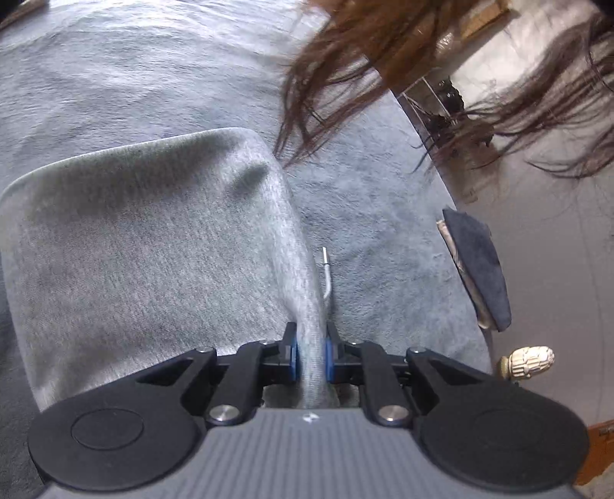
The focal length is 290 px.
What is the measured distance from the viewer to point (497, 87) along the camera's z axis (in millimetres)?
1170

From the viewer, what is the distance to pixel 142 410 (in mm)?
55

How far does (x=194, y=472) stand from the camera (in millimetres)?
40

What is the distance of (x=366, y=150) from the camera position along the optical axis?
1.619ft

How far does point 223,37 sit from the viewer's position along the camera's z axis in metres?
0.388

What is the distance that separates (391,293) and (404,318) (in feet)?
0.135

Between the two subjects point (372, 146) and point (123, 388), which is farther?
point (372, 146)

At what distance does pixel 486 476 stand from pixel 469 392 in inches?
1.19

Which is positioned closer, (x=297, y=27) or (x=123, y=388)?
(x=123, y=388)

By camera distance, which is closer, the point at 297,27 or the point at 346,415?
the point at 346,415

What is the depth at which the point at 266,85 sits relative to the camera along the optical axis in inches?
15.61

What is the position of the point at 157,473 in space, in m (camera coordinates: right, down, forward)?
(-0.029, 0.040, 0.037)

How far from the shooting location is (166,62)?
0.298m

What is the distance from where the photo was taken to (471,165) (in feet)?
4.807

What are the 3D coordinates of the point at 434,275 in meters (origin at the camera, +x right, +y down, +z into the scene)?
(0.220, 0.019, 0.477)

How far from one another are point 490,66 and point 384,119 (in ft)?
4.433

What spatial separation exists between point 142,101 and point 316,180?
0.259m

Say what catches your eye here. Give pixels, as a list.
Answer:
- light grey sweatshirt-like garment (154, 238)
- pale floor (557, 269)
- dark folded cloth (480, 265)
